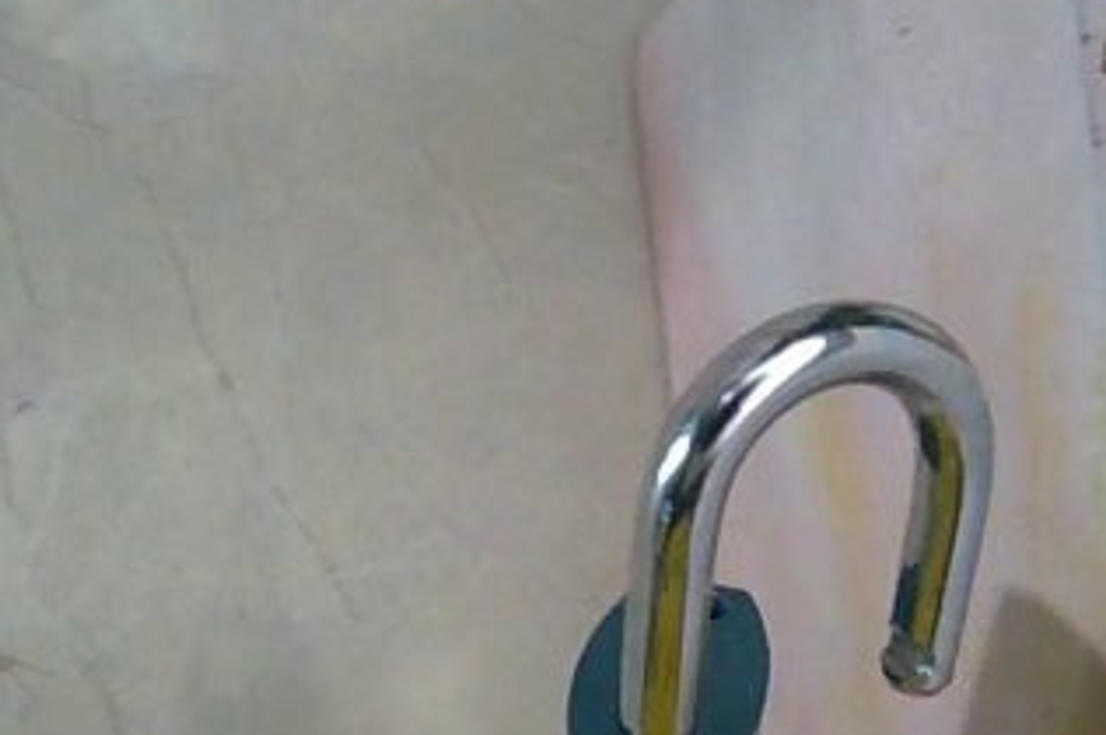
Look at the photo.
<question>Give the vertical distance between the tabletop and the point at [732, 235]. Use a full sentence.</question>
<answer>Measured up from the tabletop, the point at [732, 235] is at 1.9 cm.</answer>
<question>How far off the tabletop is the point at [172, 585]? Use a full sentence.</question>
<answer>Relative to the tabletop, the height of the point at [172, 585] is 0.0 cm.</answer>
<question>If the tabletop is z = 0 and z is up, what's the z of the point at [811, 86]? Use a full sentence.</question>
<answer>Relative to the tabletop, the height of the point at [811, 86] is 3.7 cm.</answer>
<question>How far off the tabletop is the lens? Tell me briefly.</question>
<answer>The lens's height over the tabletop is 14.2 cm.</answer>
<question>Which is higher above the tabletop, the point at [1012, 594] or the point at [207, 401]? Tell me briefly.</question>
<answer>The one that's higher is the point at [1012, 594].</answer>
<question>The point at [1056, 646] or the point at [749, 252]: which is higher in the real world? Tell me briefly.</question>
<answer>The one that's higher is the point at [1056, 646].</answer>
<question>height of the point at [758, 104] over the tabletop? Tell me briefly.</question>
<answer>The point at [758, 104] is 2.7 cm above the tabletop.</answer>
